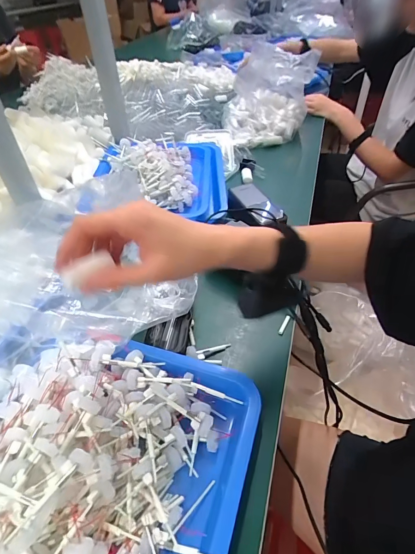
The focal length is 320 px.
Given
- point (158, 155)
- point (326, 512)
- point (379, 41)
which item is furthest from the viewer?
point (379, 41)

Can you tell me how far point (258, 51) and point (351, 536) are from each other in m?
1.040

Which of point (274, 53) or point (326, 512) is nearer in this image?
point (326, 512)

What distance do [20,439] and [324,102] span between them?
1108 millimetres

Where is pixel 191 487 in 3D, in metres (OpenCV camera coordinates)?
(-0.015, 0.194, 0.297)

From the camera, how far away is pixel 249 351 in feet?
1.364

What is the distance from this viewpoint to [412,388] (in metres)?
0.997

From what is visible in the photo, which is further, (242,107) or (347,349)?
(347,349)

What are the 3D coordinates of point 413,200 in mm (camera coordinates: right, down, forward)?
(666, -248, 1038)

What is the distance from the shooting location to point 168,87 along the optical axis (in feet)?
3.356

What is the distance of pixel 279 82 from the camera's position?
2.476 ft

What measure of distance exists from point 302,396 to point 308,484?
232 mm

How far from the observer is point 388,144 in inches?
38.49

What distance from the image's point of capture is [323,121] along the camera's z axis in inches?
38.03

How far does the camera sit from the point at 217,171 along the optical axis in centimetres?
67.4

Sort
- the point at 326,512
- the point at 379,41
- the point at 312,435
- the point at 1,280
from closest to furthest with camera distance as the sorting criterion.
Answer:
1. the point at 1,280
2. the point at 326,512
3. the point at 312,435
4. the point at 379,41

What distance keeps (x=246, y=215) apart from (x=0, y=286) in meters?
0.382

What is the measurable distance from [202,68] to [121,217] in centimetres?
129.9

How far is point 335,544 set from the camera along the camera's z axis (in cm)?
44.5

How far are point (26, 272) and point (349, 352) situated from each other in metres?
0.997

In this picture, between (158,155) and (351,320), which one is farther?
(351,320)

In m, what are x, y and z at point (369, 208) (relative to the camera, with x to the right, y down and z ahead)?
(0.533, -0.225, 1.056)

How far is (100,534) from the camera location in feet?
0.886
